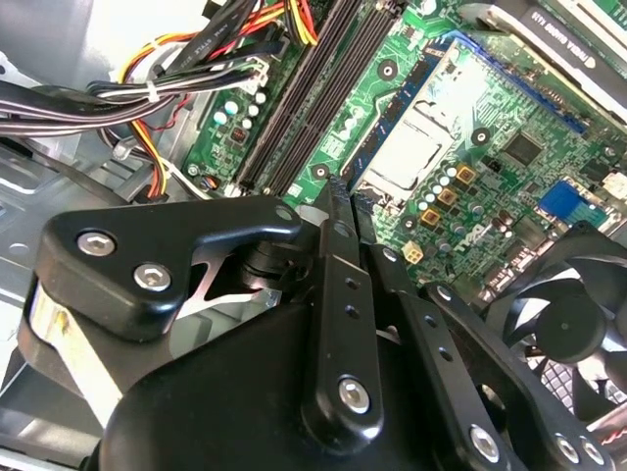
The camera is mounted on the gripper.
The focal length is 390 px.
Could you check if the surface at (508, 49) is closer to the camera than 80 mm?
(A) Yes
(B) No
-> B
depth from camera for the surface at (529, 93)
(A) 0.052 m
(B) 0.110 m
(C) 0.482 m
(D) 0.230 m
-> D
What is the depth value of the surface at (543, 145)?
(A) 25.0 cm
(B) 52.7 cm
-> A
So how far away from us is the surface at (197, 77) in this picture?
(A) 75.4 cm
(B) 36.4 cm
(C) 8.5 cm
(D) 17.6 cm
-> D
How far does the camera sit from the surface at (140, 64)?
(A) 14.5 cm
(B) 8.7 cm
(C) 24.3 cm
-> C
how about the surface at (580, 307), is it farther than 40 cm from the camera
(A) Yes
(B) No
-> B
